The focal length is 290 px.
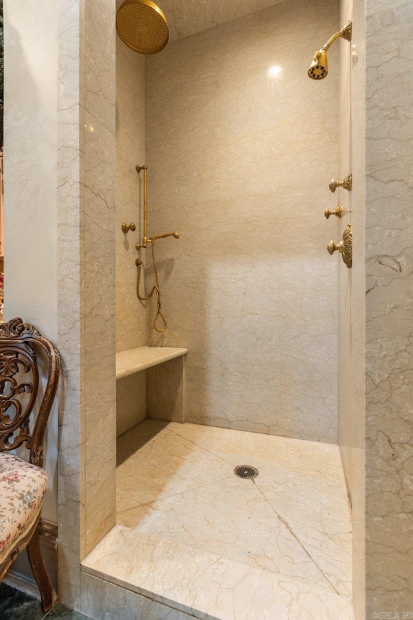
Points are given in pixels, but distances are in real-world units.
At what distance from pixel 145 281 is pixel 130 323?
396mm

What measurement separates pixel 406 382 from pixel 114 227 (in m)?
1.07

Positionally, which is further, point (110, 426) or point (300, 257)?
point (300, 257)

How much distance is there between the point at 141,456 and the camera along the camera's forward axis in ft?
6.03

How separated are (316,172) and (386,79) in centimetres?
141

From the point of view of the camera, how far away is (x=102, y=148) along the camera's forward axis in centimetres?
111

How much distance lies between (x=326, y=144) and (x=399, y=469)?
198 centimetres

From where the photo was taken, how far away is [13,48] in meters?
1.10

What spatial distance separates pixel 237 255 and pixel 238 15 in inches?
68.5

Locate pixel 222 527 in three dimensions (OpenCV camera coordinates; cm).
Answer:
(7, 90, 123)

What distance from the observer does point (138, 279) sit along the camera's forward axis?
7.83 ft

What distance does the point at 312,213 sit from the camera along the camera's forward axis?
1999 mm

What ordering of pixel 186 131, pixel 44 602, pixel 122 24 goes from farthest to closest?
pixel 186 131
pixel 122 24
pixel 44 602

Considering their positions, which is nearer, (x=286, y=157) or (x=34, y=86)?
(x=34, y=86)

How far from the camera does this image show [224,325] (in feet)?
7.32

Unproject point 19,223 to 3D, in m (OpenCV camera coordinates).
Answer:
(-0.69, -0.32, 1.10)

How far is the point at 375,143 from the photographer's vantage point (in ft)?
2.22

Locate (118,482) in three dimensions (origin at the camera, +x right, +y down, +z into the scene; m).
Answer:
(-0.47, 0.91, 1.56)

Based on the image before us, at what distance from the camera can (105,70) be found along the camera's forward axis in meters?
1.12

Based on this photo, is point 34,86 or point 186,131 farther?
point 186,131

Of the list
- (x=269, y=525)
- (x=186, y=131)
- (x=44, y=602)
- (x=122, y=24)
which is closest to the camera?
(x=44, y=602)

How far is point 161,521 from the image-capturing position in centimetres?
125

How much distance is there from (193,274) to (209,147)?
0.97 m
